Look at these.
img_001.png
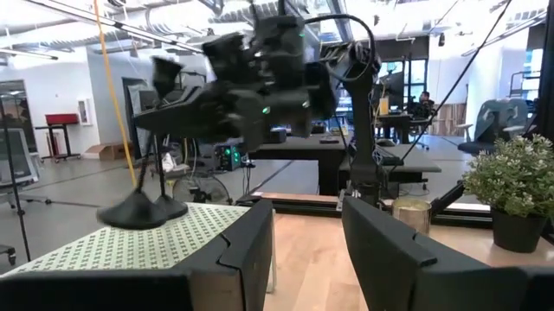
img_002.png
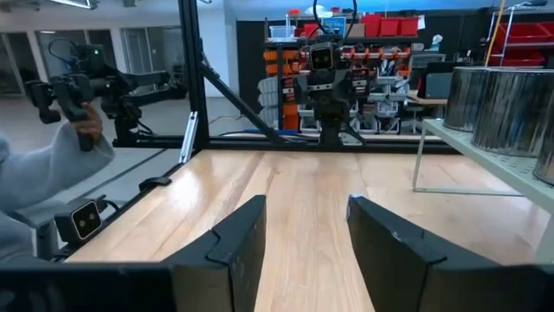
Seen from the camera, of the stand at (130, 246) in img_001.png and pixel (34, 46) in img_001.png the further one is pixel (34, 46) in img_001.png.
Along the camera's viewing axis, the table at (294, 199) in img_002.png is 0.50 meters out.
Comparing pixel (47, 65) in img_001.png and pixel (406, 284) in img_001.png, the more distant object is pixel (47, 65) in img_001.png.
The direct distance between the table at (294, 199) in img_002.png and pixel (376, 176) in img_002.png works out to 0.21 meters.
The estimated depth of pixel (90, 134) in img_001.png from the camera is 5.46 meters.
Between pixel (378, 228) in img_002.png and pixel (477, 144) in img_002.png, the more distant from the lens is pixel (477, 144) in img_002.png.
